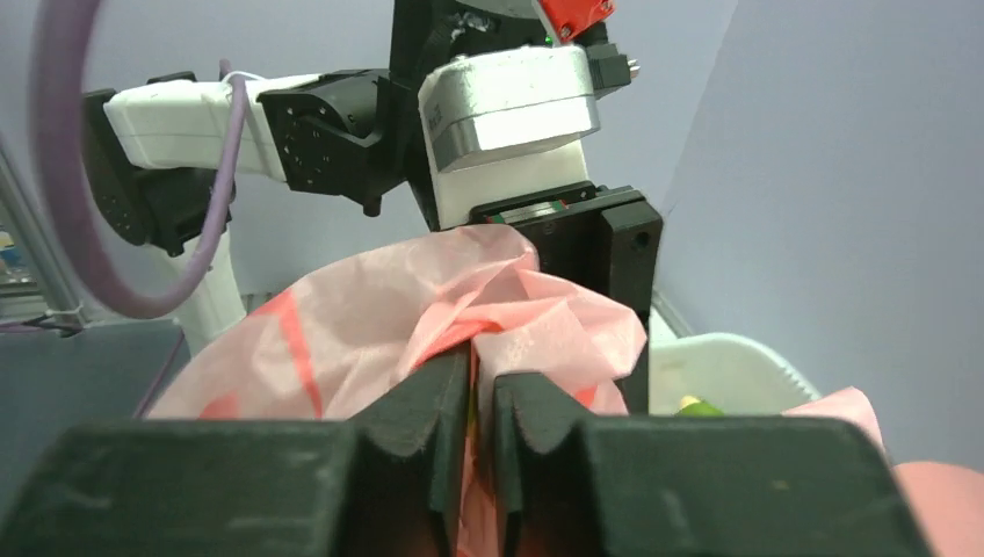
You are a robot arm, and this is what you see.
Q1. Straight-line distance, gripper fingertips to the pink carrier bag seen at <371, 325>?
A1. 0.031 m

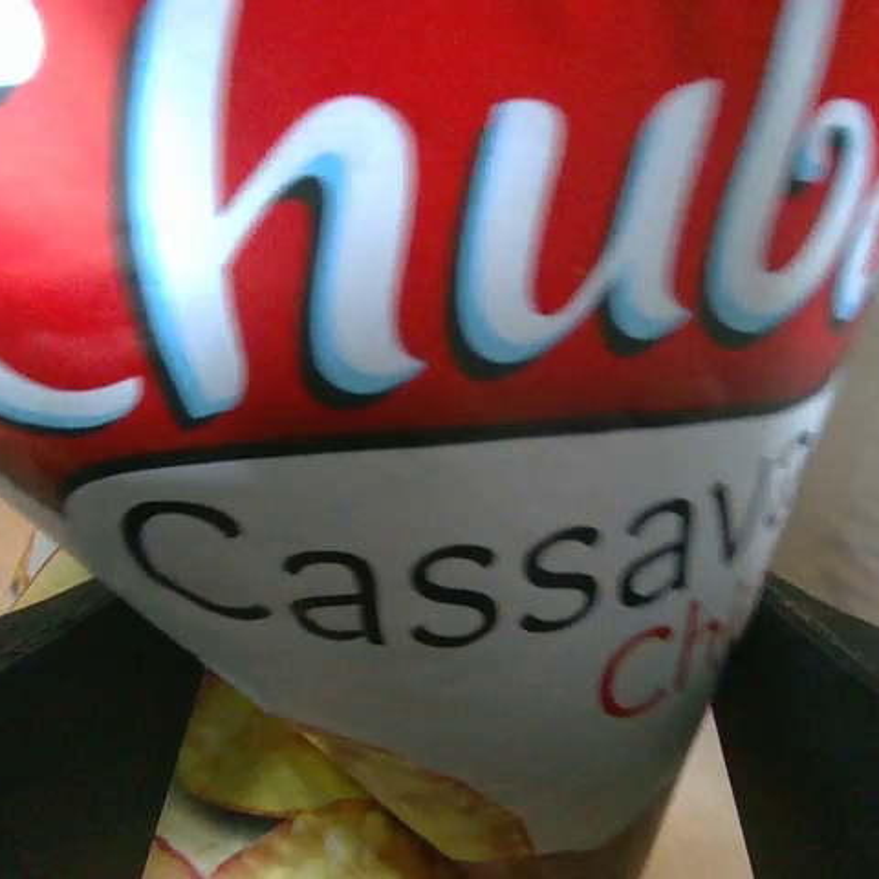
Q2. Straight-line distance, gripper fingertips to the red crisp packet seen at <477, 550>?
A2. 0.081 m

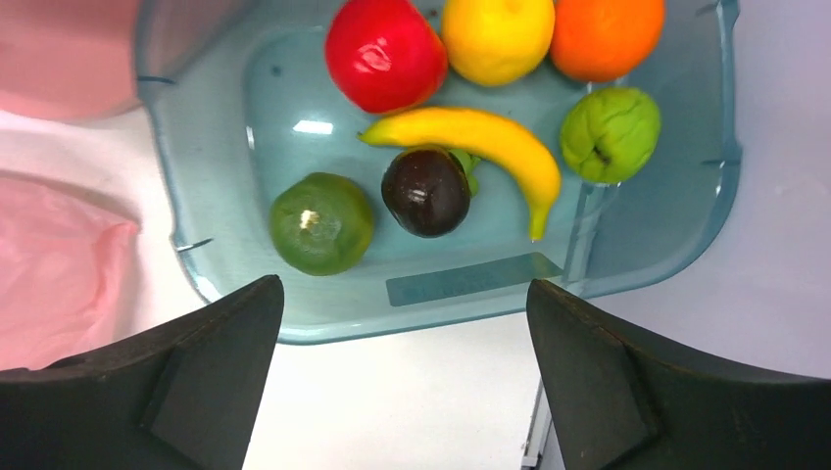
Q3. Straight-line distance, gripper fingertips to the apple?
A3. 0.168 m

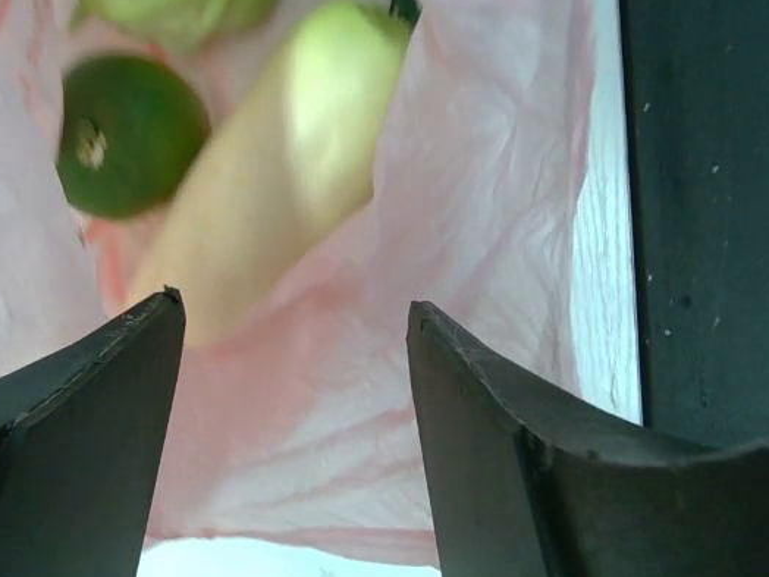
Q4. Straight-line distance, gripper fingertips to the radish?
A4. 0.105 m

